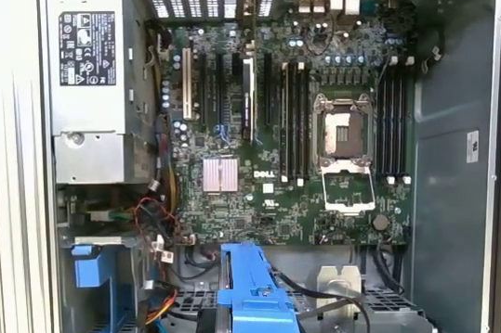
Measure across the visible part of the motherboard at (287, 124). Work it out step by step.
True size ~ 29.9 cm
Opposite edges: (285, 8), (291, 244)
Size in the image = sqrt((291 - 285)**2 + (244 - 8)**2) = 236 px
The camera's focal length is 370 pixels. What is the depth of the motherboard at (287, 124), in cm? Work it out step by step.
Depth = focal length * true size / size in the image = 370 * 29.9 / 236 = 46.9 cm
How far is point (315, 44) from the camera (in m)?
0.456
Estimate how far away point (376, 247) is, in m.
0.490
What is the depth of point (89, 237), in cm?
34.2
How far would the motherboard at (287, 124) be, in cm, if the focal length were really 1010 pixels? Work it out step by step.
Depth = focal length * true size / size in the image = 1010 * 29.9 / 236 = 128.0 cm
